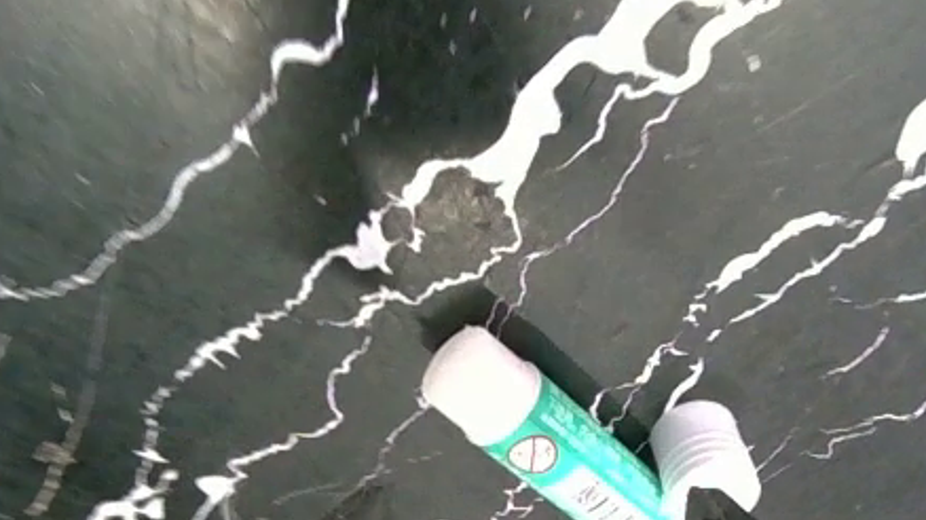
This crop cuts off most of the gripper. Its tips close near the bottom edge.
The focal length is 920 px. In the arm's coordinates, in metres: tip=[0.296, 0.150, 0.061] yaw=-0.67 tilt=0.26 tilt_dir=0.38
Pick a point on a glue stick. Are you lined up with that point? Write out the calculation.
Glue stick: pixel (504, 404)
Going straight down, the gripper lands at: (517, 386)
Error right in the image ~ -0.003 m
Error up in the image ~ -0.003 m
Image right, in the arm's axes = (cos(yaw), sin(yaw)) = (cos(-0.67), sin(-0.67)) = (0.784, -0.621)
Image up, in the arm's axes = (-sin(yaw), cos(yaw)) = (0.621, 0.784)
Move = error right * image right + error up * image up = -0.003 * (0.784, -0.621) + (-0.003) * (0.621, 0.784) = (-0.004, 0.000) m
Target = tip + move = (0.296, 0.150) + (-0.004, 0.000) = (0.292, 0.150) m
Length of the move = sqrt((-0.004)**2 + 0.000**2) = 0.004 m
Lined up (within 0.02 m)? 0.004 < 0.02, so yes
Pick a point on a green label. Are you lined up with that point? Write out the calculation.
Green label: pixel (559, 453)
Going straight down, the gripper lands at: (517, 386)
Error right in the image ~ 0.008 m
Error up in the image ~ -0.017 m
Image right, in the arm's axes = (cos(yaw), sin(yaw)) = (cos(-0.67), sin(-0.67)) = (0.784, -0.621)
Image up, in the arm's axes = (-sin(yaw), cos(yaw)) = (0.621, 0.784)
Move = error right * image right + error up * image up = 0.008 * (0.784, -0.621) + (-0.017) * (0.621, 0.784) = (-0.004, -0.018) m
Target = tip + move = (0.296, 0.150) + (-0.004, -0.018) = (0.292, 0.132) m
Length of the move = sqrt((-0.004)**2 + (-0.018)**2) = 0.018 m
Lined up (within 0.02 m)? 0.018 < 0.02, so yes
